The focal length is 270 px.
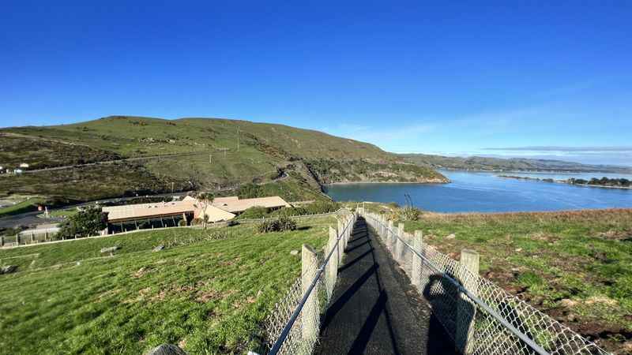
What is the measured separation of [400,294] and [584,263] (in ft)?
19.2

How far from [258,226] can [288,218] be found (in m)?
3.10

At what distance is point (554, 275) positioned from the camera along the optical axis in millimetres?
7496

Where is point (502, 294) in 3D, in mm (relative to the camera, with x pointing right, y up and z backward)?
(4523, -2840, -6637)

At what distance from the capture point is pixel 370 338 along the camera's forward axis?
5.37 meters

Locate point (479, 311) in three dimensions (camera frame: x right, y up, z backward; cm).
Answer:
(361, -297, -607)

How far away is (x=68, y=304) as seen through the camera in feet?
28.4

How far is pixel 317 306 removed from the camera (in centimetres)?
536

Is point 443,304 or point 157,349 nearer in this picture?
point 157,349

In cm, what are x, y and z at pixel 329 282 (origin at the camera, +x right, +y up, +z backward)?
(37, -284, -739)

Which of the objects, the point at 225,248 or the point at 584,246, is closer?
the point at 584,246

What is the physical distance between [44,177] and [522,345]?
322 feet

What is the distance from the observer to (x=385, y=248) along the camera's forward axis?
13852mm

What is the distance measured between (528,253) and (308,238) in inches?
443

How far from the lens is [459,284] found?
5.11 metres

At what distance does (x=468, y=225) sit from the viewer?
2048 centimetres

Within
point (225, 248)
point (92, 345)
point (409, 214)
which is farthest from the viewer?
point (409, 214)

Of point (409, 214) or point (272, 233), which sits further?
point (409, 214)

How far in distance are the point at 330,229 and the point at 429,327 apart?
13.3 ft

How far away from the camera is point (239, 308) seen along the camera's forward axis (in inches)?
283

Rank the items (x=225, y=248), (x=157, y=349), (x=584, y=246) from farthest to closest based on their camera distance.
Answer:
(x=225, y=248) → (x=584, y=246) → (x=157, y=349)

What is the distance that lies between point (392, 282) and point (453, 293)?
2.11 meters

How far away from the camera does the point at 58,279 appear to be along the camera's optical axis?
12219 mm
